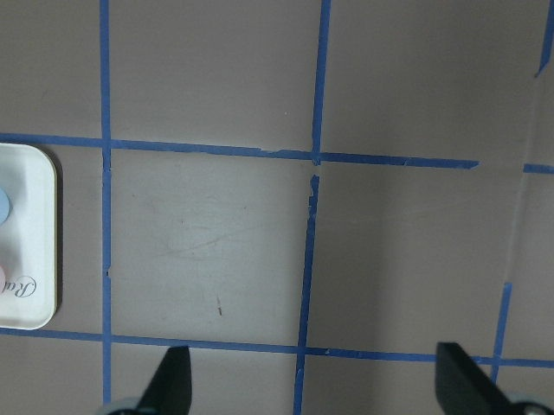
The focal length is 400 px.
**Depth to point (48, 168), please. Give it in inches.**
18.0 in or so.

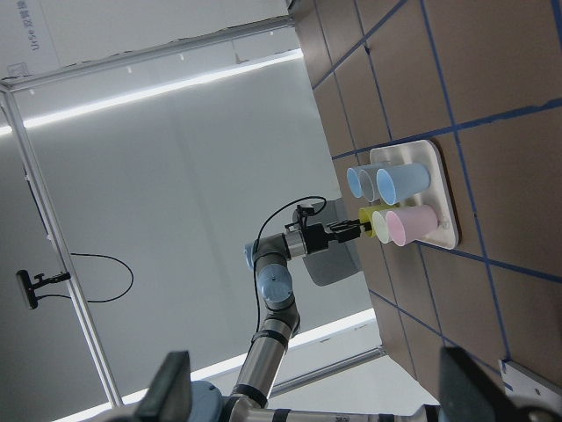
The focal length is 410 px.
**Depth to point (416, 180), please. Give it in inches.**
31.6 in or so.

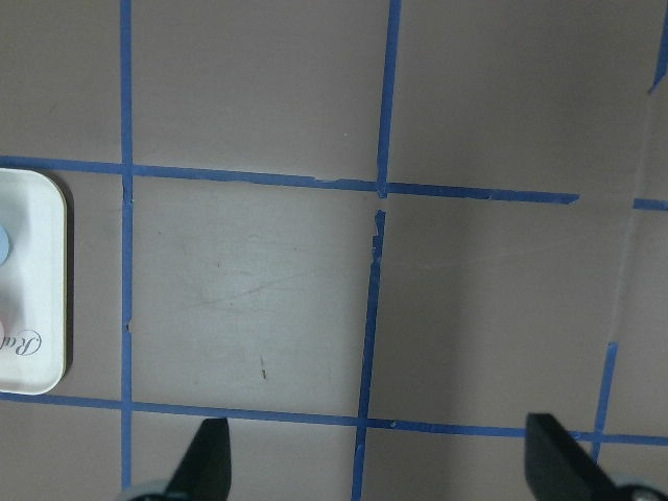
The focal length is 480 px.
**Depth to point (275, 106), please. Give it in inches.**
17.4 in or so.

